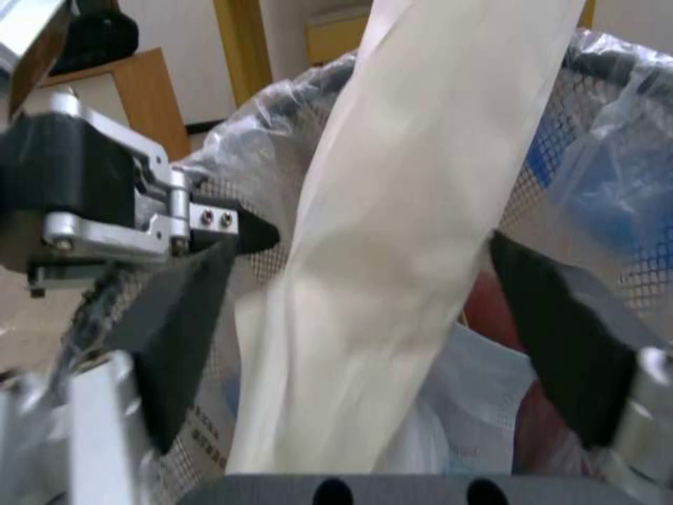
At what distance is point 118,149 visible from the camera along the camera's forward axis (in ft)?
0.466

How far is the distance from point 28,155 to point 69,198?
17 mm

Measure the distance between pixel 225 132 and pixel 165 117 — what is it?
1.376 m

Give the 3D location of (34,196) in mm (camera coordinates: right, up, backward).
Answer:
(-107, 15, -120)

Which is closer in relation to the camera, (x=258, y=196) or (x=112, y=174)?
(x=112, y=174)

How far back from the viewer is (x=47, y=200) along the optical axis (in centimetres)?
12.0

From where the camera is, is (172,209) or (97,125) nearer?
(97,125)

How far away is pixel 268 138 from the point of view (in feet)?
0.682

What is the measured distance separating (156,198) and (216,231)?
0.031 m

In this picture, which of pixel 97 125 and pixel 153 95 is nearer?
pixel 97 125

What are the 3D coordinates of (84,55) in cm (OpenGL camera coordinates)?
(-85.9, 50.4, -115.3)

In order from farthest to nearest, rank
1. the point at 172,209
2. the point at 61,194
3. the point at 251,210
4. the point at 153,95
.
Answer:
the point at 153,95 → the point at 251,210 → the point at 172,209 → the point at 61,194

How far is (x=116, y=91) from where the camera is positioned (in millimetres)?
1146

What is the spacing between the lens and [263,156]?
0.210 m

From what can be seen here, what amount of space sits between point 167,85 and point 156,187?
4.781 feet

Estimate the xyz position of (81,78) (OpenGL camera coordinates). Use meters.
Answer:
(-0.857, 0.441, -1.137)

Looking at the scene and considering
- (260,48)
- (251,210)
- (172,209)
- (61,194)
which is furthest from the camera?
(260,48)

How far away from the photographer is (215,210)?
186mm

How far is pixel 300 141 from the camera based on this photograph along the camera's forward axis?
0.700ft

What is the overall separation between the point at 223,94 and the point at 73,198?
2086mm

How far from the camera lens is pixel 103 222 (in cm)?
13.6

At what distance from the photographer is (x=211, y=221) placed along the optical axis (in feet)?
0.599
